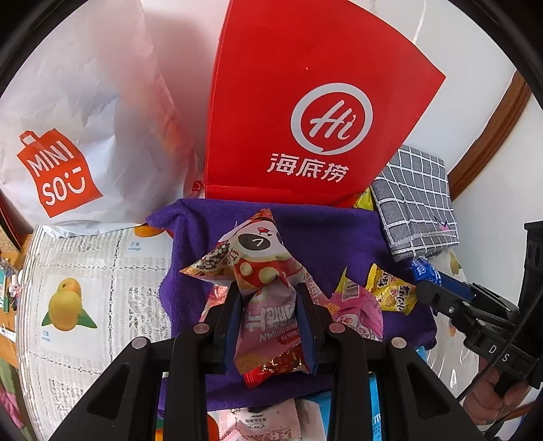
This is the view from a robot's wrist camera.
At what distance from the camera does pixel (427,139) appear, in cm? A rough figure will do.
about 34 cm

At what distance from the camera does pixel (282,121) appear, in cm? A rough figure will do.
about 17 cm

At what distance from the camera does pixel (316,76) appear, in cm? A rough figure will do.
about 13 cm

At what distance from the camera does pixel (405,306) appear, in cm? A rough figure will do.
about 22 cm

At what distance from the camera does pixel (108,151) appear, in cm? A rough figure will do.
about 12 cm

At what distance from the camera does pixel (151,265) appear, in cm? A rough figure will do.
about 21 cm

